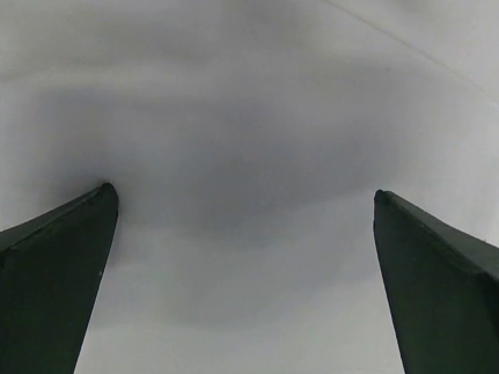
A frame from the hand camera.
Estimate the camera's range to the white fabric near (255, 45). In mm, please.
148
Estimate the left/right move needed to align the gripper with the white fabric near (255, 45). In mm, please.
right 4
